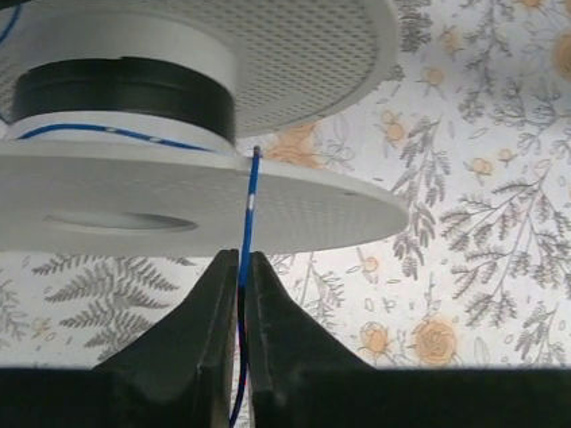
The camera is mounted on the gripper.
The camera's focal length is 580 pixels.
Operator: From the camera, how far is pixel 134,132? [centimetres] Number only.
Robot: 17.3
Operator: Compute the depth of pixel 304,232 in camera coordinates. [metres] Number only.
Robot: 0.204
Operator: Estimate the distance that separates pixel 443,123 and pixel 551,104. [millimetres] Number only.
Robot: 77
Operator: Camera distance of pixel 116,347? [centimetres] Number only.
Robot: 36.3
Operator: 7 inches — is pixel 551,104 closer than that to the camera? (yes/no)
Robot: no
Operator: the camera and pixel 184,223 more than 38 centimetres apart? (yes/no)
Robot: no
